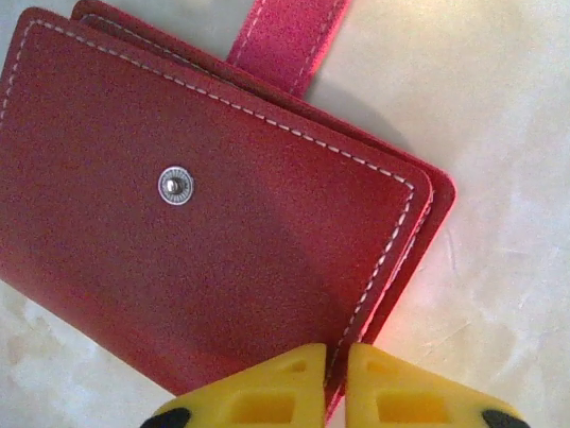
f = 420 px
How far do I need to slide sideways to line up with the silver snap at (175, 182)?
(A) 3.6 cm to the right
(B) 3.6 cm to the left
B
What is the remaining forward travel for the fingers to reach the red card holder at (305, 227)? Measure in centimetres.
0.8 cm
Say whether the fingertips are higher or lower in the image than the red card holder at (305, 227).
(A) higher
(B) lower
B
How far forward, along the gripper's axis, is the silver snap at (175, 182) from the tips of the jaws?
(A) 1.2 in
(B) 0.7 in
B
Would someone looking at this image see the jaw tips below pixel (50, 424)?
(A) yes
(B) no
B
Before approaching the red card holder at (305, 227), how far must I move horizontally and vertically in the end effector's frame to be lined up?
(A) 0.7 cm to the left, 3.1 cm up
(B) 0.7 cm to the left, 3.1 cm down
A
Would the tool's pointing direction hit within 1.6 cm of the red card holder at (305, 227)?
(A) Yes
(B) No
B
